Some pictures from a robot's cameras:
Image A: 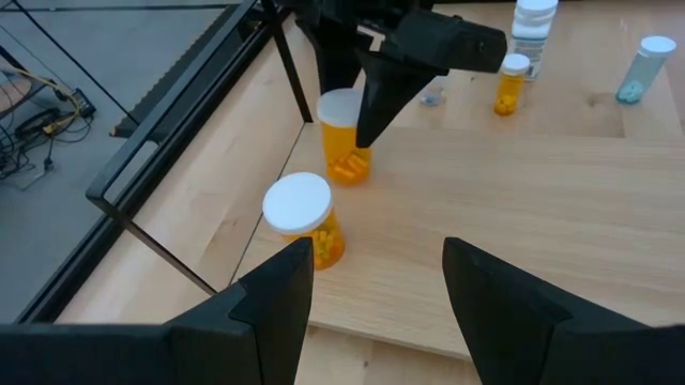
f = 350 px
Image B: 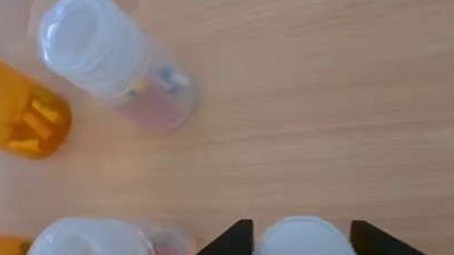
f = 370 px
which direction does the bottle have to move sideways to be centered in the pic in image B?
right

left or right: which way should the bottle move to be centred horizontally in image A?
left

